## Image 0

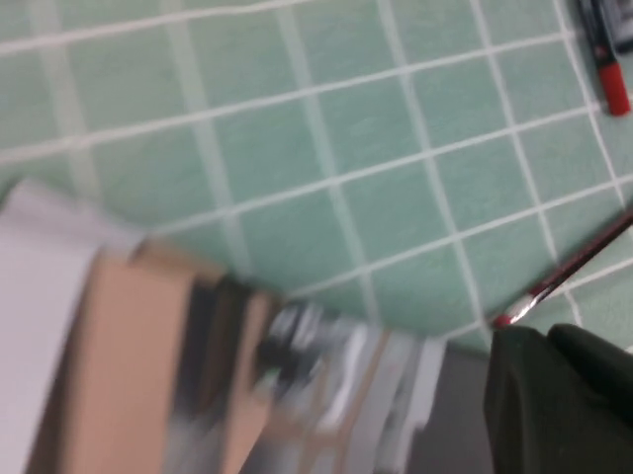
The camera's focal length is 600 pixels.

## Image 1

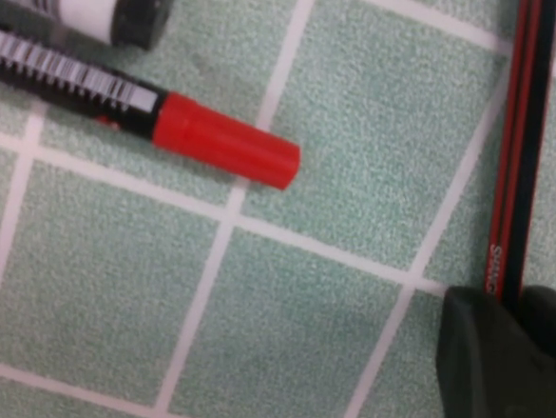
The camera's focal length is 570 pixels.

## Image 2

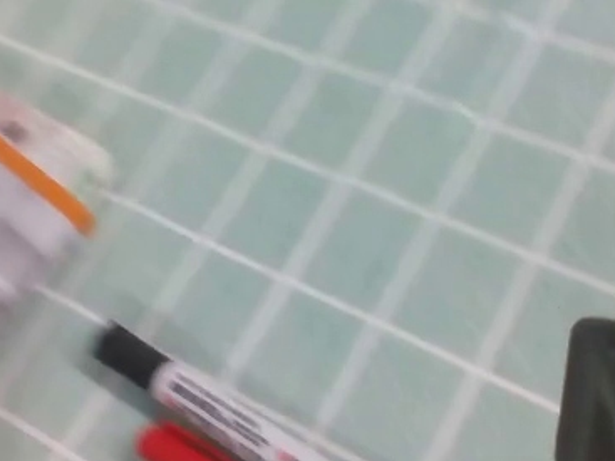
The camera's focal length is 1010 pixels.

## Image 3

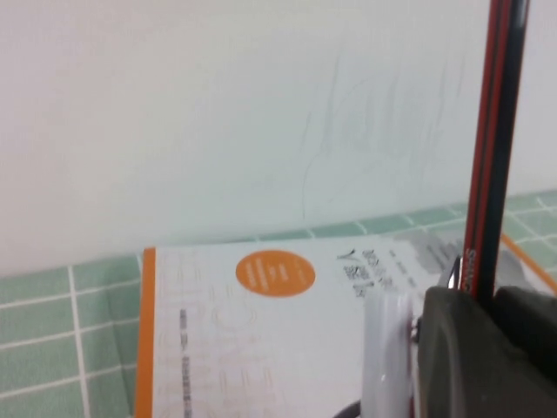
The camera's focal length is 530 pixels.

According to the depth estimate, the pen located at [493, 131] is 9.9 centimeters from the camera.
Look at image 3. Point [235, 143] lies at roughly 42.7 centimeters from the camera.
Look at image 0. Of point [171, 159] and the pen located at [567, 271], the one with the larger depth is the pen located at [567, 271].
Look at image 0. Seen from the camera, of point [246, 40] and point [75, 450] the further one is point [246, 40].
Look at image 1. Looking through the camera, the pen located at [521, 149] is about 10.1 centimeters away.
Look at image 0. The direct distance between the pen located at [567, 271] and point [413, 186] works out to 8.5 centimeters.
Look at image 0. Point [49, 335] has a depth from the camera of 20.0 centimeters.
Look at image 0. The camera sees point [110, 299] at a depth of 20.4 centimeters.
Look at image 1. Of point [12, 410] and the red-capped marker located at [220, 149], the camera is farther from point [12, 410].
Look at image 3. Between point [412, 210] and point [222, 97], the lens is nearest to point [222, 97].
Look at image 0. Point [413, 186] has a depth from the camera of 26.6 centimeters.
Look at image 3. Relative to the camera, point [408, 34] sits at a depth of 43.0 centimeters.
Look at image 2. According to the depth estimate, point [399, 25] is 43.9 centimeters from the camera.
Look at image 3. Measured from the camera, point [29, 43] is 33.3 centimeters away.
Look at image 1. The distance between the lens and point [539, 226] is 10.9 centimeters.
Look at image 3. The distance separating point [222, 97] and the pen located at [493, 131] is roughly 32.1 centimeters.
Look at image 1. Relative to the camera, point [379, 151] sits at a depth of 10.5 centimeters.
